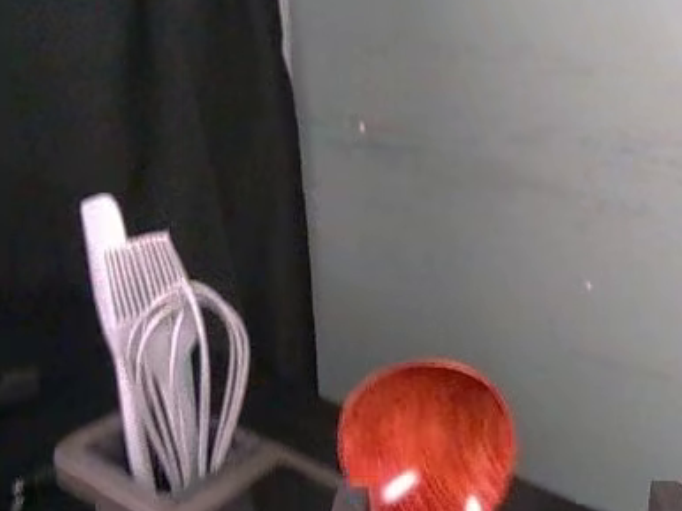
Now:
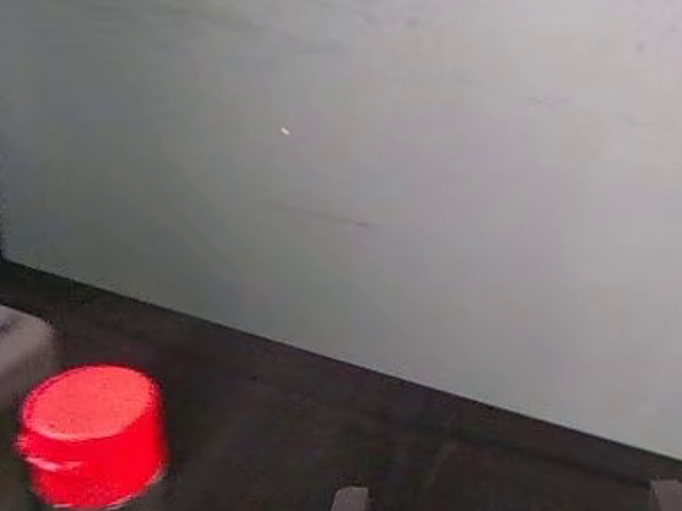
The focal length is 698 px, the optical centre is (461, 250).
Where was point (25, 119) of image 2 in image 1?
[352, 265]
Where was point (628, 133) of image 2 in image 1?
out of view
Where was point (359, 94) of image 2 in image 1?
[668, 252]
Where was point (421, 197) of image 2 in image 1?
out of view
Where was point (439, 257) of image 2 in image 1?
out of view
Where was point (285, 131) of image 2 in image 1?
[590, 284]
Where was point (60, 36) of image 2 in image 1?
[390, 197]
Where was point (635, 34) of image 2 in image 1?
out of view
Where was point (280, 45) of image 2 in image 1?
[591, 206]
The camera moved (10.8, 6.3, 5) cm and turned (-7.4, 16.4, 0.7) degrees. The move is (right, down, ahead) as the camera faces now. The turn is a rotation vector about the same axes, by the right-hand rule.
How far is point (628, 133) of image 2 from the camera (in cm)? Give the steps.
Same point in image 1: out of view, so can't triangulate
Depth by eye: about 66.6 cm
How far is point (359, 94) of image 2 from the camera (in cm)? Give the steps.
Same point in image 1: (668, 252)
Lens distortion: small
Corrected for the turn = (668, 252) rotated by (7.4, -16.4, -0.7) degrees = (462, 161)
Shift in x = 462 - 359 = 103 px
Pixels from centre = 462 - 461 = 1 px
Depth = (focal length * move right - pixels from centre * move ahead) / shift = (698 * 10.8 - 1 * 5) / 103 = (7538.4 - 5) / 103 = 7533.4 / 103 = 73.1 cm
